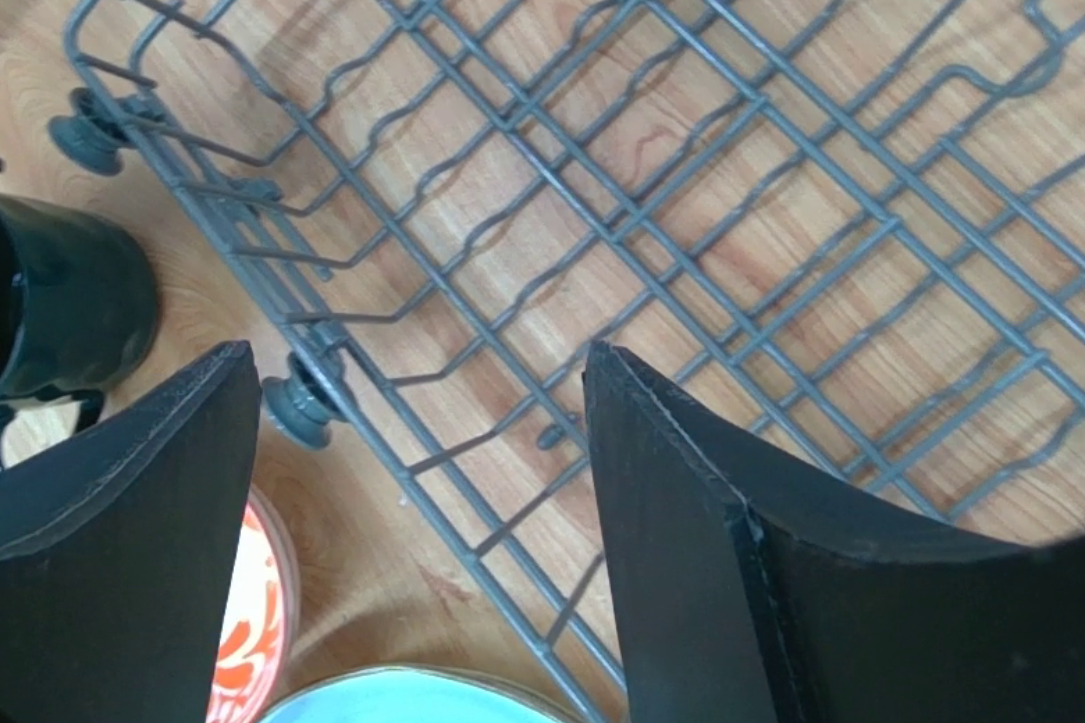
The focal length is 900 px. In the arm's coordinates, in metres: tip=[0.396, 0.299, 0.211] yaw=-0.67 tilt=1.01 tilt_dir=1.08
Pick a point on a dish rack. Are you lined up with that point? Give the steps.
Dish rack: at (768, 72)
Going straight down, the gripper lands at: (569, 359)
Gap right in the picture: about 0.073 m
Gap up in the picture: about 0.099 m
Picture right, in the arm's axes = (cos(yaw), sin(yaw)) = (cos(-0.67), sin(-0.67)) = (0.784, -0.621)
Picture up, in the arm's axes = (-sin(yaw), cos(yaw)) = (0.621, 0.784)
Move = gap right * picture right + gap up * picture up = 0.073 * (0.784, -0.621) + 0.099 * (0.621, 0.784) = (0.119, 0.032) m
Target = tip + move = (0.396, 0.299) + (0.119, 0.032) = (0.515, 0.331) m
Length of the move = sqrt(0.119^2 + 0.032^2) = 0.123 m
Lined up (within 0.02 m)? 0.123 >= 0.02, so no
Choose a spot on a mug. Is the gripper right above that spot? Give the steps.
Mug: at (45, 288)
Going straight down, the gripper lands at: (569, 359)
Gap right in the picture: about -0.179 m
Gap up in the picture: about 0.026 m
Picture right, in the arm's axes = (cos(yaw), sin(yaw)) = (cos(-0.67), sin(-0.67)) = (0.784, -0.621)
Picture up, in the arm's axes = (-sin(yaw), cos(yaw)) = (0.621, 0.784)
Move = gap right * picture right + gap up * picture up = -0.179 * (0.784, -0.621) + 0.026 * (0.621, 0.784) = (-0.124, 0.132) m
Target = tip + move = (0.396, 0.299) + (-0.124, 0.132) = (0.272, 0.431) m
Length of the move = sqrt((-0.124)^2 + 0.132^2) = 0.181 m
Lined up (within 0.02 m)? 0.181 >= 0.02, so no
